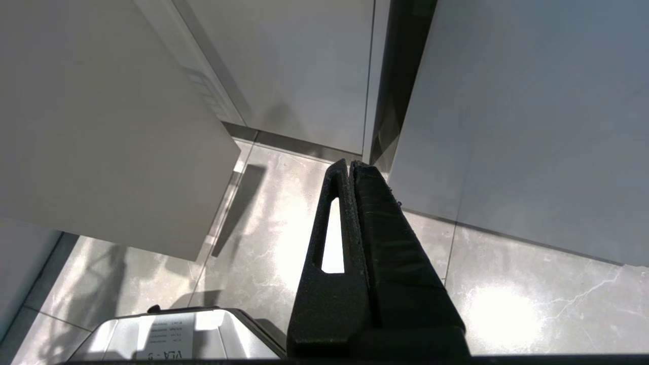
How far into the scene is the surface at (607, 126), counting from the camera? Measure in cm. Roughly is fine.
34 cm
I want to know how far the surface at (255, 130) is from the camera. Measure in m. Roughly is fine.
0.94 m
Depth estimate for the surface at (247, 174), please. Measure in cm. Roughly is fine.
90 cm
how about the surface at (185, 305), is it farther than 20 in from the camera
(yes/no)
Yes
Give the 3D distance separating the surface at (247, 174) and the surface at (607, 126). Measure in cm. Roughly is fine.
76 cm
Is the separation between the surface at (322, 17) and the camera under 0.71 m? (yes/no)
Yes
